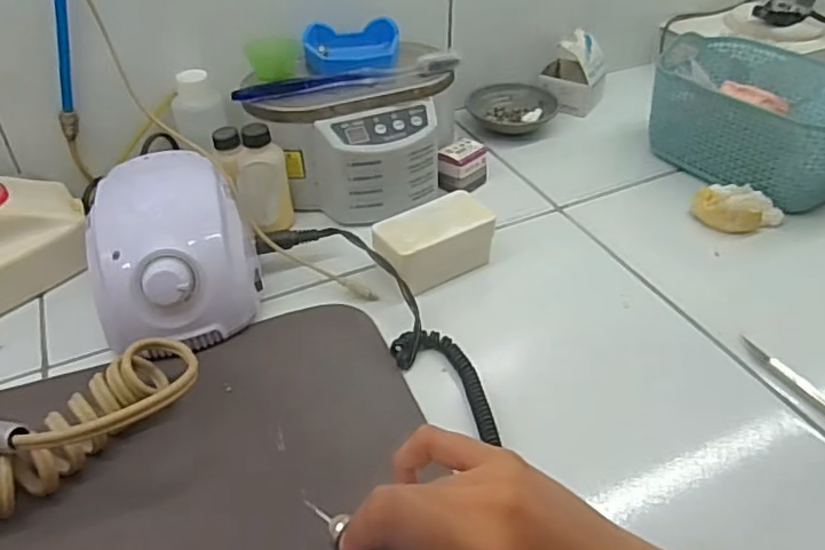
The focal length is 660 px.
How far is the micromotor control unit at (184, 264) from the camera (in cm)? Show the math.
Edge pixels: (189, 150), (189, 347)
True size ~ 13.7 cm
Size in the image = 347 - 150 = 197 px
Depth = focal length * true size / size in the image = 660 * 13.7 / 197 = 45.9 cm
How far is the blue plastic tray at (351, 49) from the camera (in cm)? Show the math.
Edge pixels: (303, 50), (400, 40)
True size ~ 8.2 cm
Size in the image = sqrt((400 - 303)**2 + (50 - 40)**2) = 98 px
Depth = focal length * true size / size in the image = 660 * 8.2 / 98 = 55.2 cm
